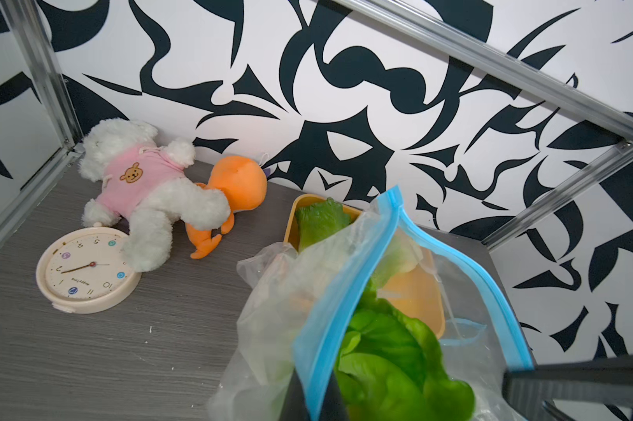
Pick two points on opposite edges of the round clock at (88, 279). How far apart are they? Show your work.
Physical span ≈ 12.7 cm
Opposite edges: (71, 232), (100, 311)
Span in the image = √((100 - 71)² + (311 - 232)²) = 84 px
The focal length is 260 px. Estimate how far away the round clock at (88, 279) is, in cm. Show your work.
Distance from the camera = focal length · physical span / span in the image = 260 · 12.7 / 84 = 39.3 cm
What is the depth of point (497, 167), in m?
0.661
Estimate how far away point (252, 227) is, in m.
0.575
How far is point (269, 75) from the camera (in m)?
0.496
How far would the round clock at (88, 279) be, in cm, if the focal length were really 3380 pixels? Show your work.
Distance from the camera = focal length · physical span / span in the image = 3380 · 12.7 / 84 = 511.0 cm
